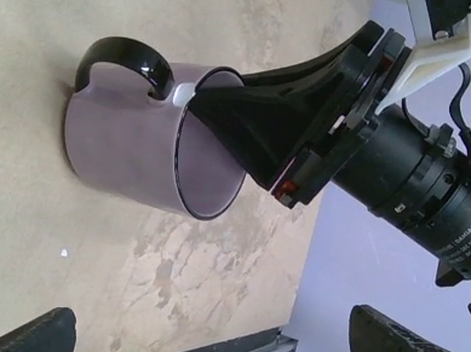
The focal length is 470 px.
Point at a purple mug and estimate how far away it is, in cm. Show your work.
Location: (138, 146)
Opposite edges: (138, 201), (179, 64)
Apparent size = √((179 − 138)² + (201 − 64)²) = 143 px
True size ≈ 8.3 cm
Depth = focal length × true size ÷ apparent size = 470 × 8.3 ÷ 143 = 27.3 cm
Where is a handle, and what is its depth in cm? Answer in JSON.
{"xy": [130, 53], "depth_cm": 22.9}
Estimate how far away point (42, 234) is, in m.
0.29
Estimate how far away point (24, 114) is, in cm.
25.9
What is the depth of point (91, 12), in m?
0.28
